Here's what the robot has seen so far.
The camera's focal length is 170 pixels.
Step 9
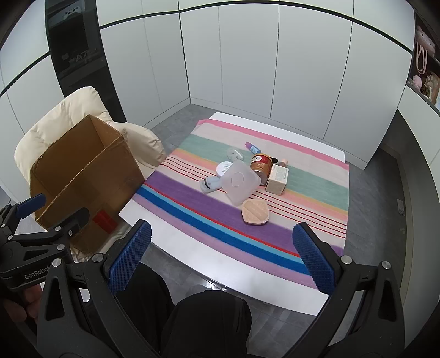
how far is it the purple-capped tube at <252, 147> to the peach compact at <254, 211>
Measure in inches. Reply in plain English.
The actual distance between the purple-capped tube at <252, 147> and the peach compact at <254, 211> is close to 8.4 inches.
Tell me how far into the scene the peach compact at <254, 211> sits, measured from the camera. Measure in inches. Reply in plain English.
Measured from the camera, the peach compact at <254, 211> is 14.4 inches away.
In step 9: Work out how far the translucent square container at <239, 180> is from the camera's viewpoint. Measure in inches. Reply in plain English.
The range from the camera to the translucent square container at <239, 180> is 15.2 inches.
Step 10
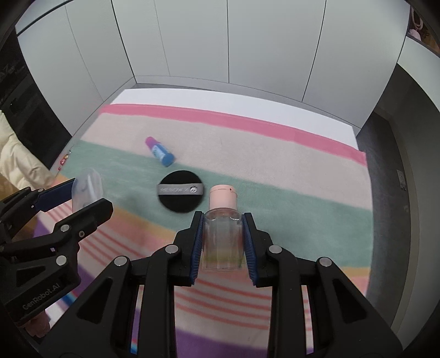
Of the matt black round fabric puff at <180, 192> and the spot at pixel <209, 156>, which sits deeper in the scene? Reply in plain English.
Seen from the camera, of the matt black round fabric puff at <180, 192> and the spot at pixel <209, 156> the further one is the spot at pixel <209, 156>.
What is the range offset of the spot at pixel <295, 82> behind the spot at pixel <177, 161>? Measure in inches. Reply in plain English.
The distance from the camera to the spot at pixel <295, 82> minus the distance to the spot at pixel <177, 161> comes out to 21.8 inches.
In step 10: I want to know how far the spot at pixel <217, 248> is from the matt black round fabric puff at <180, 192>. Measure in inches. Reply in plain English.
From the spot at pixel <217, 248> to the matt black round fabric puff at <180, 192> it is 3.9 inches.
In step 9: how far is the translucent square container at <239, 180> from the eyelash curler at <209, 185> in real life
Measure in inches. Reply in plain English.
The eyelash curler at <209, 185> and the translucent square container at <239, 180> are 3.1 inches apart.
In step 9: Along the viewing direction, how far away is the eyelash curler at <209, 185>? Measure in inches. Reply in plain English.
The camera is separated from the eyelash curler at <209, 185> by 16.6 inches.
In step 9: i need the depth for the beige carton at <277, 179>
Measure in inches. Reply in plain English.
The z-distance from the camera to the beige carton at <277, 179> is 14.9 inches.
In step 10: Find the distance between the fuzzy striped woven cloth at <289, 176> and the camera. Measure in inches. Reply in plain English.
In camera coordinates, the fuzzy striped woven cloth at <289, 176> has a depth of 8.1 inches.
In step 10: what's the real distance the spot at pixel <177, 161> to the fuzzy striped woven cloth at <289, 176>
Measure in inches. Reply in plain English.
The spot at pixel <177, 161> and the fuzzy striped woven cloth at <289, 176> sit about 5.9 inches from each other.
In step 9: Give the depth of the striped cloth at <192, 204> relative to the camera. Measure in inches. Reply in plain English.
From where the picture was taken, the striped cloth at <192, 204> is about 16.0 inches away.
